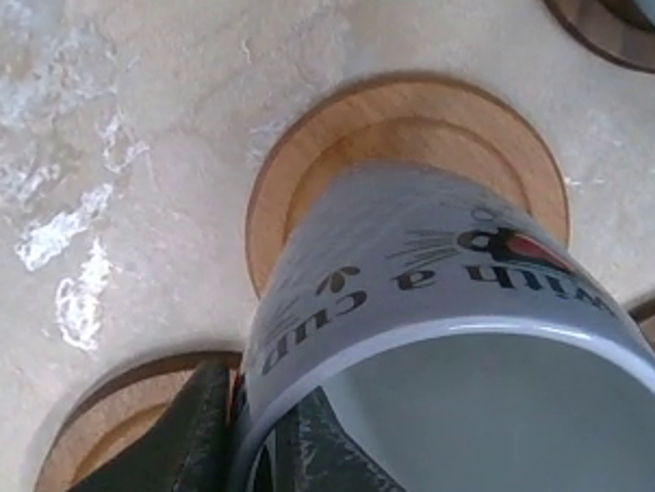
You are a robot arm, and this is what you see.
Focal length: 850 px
camera to the spot at pixel <118, 135> distance pls
Options: 49.8in | 28.1in | 8.9in | 15.8in
-> 8.9in
Which object has the greater depth, the spot at pixel <248, 471> or the spot at pixel <113, 356>?
Options: the spot at pixel <113, 356> | the spot at pixel <248, 471>
-> the spot at pixel <113, 356>
If I drew a straight line from the spot at pixel <413, 369> to the spot at pixel <207, 243>, how long would it be?
Options: 3.0in | 0.3in | 1.4in | 0.6in
-> 3.0in
Which of the spot at pixel <222, 467> or the spot at pixel <103, 66> is the shorter distance from the camera?
Options: the spot at pixel <222, 467> | the spot at pixel <103, 66>
-> the spot at pixel <222, 467>
Please report how much more distance separates the camera from the spot at pixel <207, 243> than from the spot at pixel <413, 369>.
Options: 3.4in | 1.9in
-> 1.9in
Find the distance between the spot at pixel <103, 66> and the spot at pixel <248, 471>.
Options: 25.7in | 2.6in | 5.6in | 12.0in
-> 5.6in
